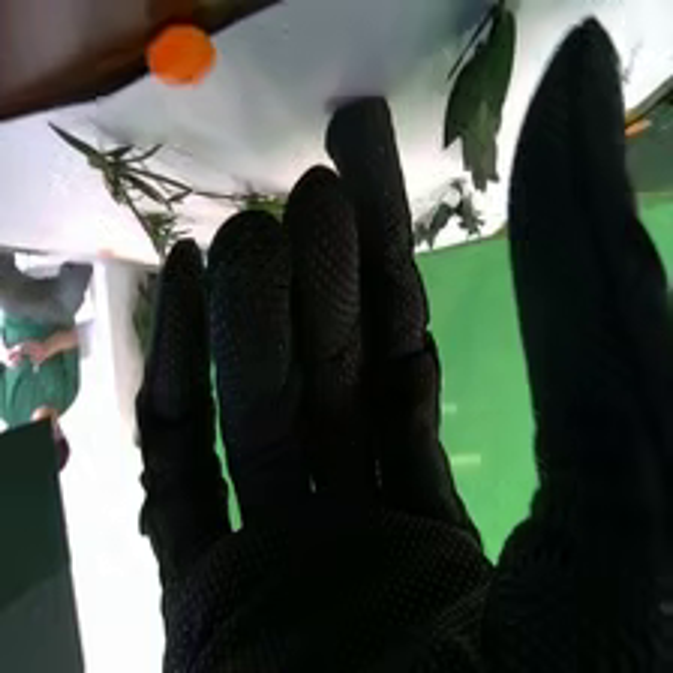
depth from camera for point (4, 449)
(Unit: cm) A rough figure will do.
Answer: About 50 cm.
